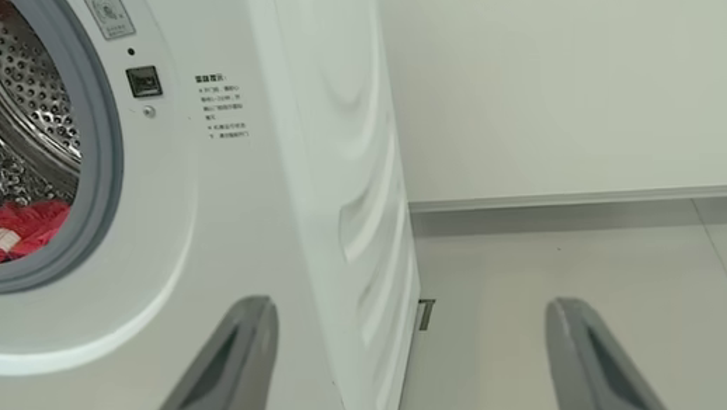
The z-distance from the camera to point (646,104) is 1.06 m.
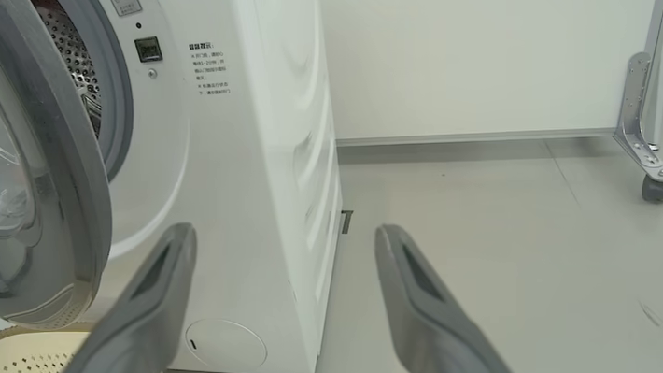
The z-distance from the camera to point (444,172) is 1.13 m.
